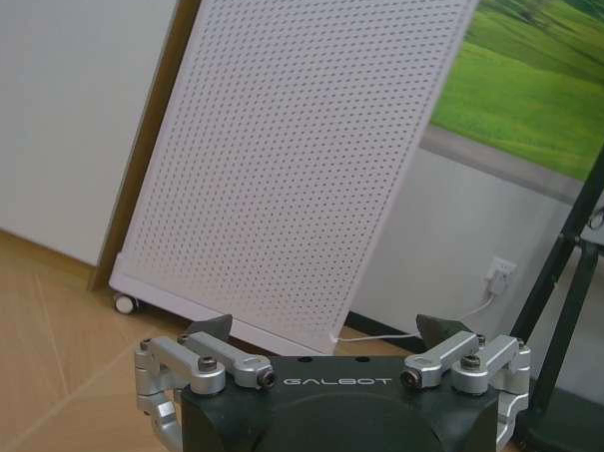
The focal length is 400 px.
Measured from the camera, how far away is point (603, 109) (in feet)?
4.231

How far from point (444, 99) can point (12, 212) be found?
1.295 metres

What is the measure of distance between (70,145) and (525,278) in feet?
4.788

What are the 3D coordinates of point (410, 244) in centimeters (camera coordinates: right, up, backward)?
(38.6, -6.8, -139.7)

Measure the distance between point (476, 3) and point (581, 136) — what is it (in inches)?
30.58

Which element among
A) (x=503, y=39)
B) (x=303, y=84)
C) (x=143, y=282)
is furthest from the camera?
(x=503, y=39)

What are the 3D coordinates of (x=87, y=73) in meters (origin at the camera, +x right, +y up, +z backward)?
(-0.497, 0.353, -0.915)

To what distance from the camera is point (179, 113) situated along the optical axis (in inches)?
34.59

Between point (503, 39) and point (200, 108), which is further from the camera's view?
point (503, 39)

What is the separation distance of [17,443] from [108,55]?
0.785 m

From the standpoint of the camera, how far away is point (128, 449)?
0.587m

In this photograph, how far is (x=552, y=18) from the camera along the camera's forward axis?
1.272 metres

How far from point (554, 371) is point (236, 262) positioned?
3.034 feet

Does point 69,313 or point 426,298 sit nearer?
point 69,313

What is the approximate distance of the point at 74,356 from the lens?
0.742 metres

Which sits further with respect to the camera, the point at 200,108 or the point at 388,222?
the point at 388,222

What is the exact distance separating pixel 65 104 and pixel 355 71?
2.222ft

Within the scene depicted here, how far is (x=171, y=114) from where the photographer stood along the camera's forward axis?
88.2 cm

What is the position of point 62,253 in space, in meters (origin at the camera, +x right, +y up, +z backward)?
(-0.603, -0.071, -0.989)

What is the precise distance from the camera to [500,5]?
4.205 feet

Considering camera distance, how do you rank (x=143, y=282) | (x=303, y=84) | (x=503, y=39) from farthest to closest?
1. (x=503, y=39)
2. (x=143, y=282)
3. (x=303, y=84)

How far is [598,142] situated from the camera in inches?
51.27

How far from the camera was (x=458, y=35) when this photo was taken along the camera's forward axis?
0.813m
